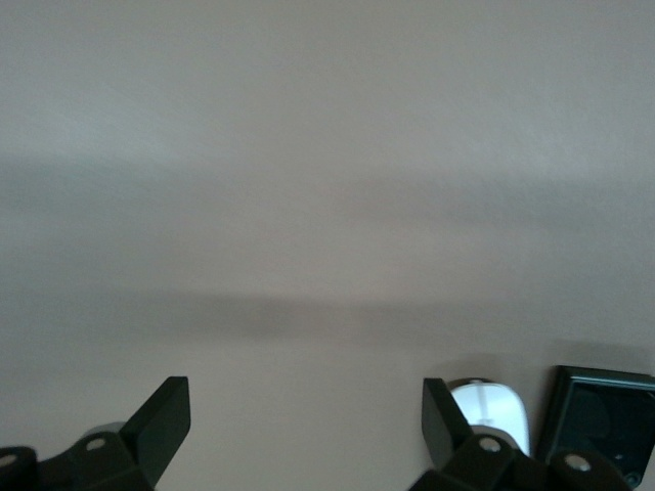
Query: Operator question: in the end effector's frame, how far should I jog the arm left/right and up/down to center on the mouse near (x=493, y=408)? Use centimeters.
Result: 11.8 cm right; 5.2 cm down
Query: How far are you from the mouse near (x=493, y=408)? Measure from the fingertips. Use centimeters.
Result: roughly 15.9 cm
